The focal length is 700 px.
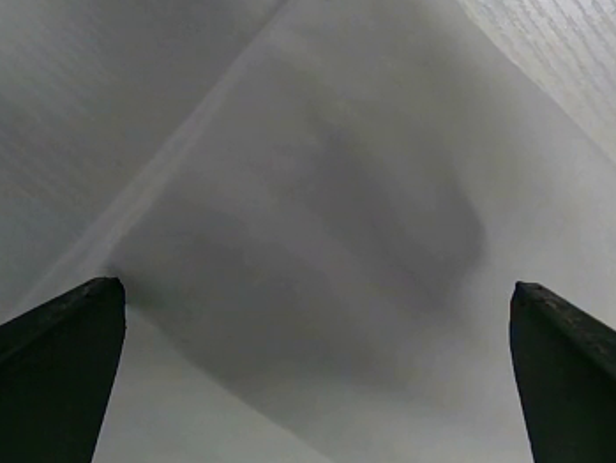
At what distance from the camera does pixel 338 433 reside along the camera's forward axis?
203 millimetres

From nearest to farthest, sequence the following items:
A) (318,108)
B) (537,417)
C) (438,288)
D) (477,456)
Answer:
(537,417), (318,108), (438,288), (477,456)

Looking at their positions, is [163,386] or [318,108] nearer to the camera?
[318,108]

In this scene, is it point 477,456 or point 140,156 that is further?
point 477,456

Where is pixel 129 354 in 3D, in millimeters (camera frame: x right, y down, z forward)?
(-48, 33, 190)

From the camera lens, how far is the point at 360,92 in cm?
15.3

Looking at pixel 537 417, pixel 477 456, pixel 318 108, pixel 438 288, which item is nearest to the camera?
pixel 537 417

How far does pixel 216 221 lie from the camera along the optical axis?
0.170m

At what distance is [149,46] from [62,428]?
0.259ft

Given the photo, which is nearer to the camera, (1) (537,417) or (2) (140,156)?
(1) (537,417)

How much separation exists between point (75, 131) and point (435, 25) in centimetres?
8.4

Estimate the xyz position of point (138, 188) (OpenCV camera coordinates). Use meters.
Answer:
(-0.040, -0.010, 0.166)

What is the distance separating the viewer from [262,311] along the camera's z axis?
0.182 meters

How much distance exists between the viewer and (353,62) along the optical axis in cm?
15.0

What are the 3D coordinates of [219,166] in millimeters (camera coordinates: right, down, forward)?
(-20, -15, 163)

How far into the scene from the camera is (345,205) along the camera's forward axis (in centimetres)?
16.7

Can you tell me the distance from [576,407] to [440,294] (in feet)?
0.243

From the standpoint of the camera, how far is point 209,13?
0.146 m

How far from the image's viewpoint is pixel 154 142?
0.525 ft

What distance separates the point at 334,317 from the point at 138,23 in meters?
0.086

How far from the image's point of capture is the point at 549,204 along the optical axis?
0.542 ft

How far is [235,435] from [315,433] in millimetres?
23

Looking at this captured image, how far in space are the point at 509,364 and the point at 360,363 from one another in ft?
0.134
